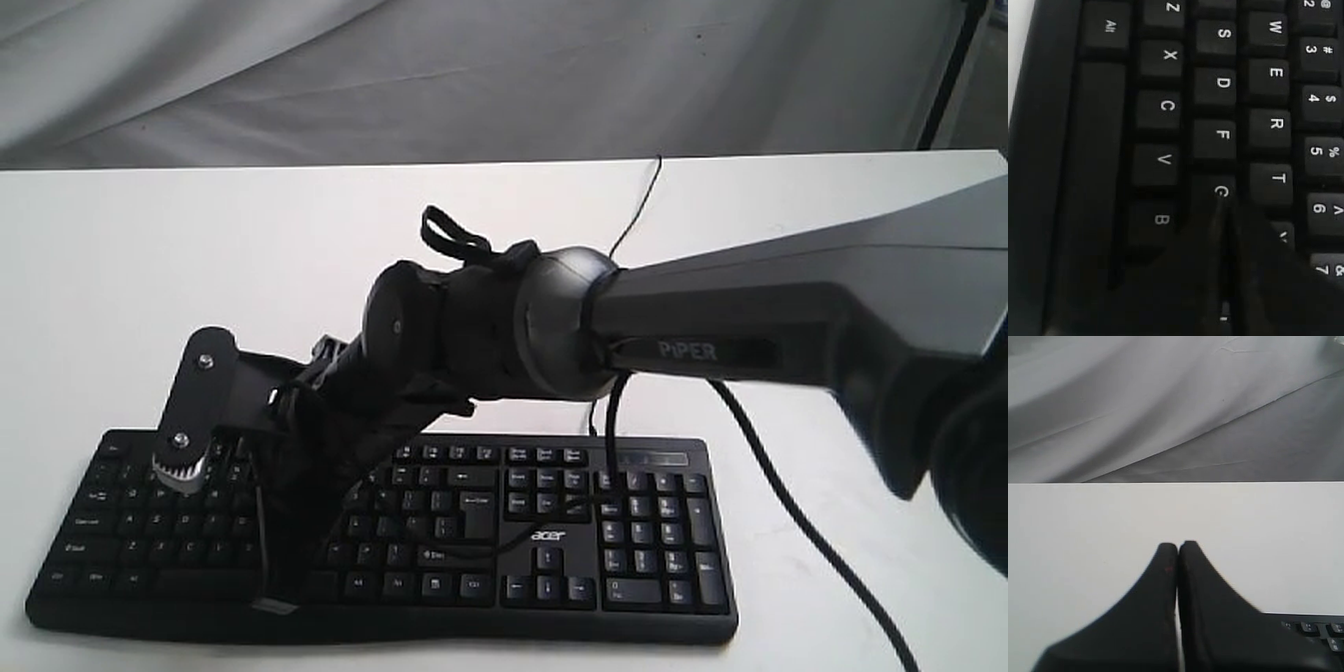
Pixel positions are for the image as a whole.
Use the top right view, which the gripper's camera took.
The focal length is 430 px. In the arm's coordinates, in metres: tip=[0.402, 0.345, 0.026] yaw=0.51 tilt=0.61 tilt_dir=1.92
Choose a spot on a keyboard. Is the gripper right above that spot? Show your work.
Keyboard: pixel (1274, 74)
Going straight down, the gripper lands at: (1220, 244)
Gap right in the picture: about 0.018 m
Gap up in the picture: about 0.060 m
Picture right, in the arm's axes = (cos(yaw), sin(yaw)) = (cos(0.51), sin(0.51)) = (0.873, 0.488)
Picture up, in the arm's axes = (-sin(yaw), cos(yaw)) = (-0.488, 0.873)
Move = gap right * picture right + gap up * picture up = 0.018 * (0.873, 0.488) + 0.060 * (-0.488, 0.873) = (-0.014, 0.061) m
New position = tip + move = (0.402, 0.345) + (-0.014, 0.061) = (0.388, 0.406) m
Length of the move = sqrt((-0.014)^2 + 0.061^2) = 0.063 m
Lined up (within 0.02 m)? 0.063 >= 0.02, so no
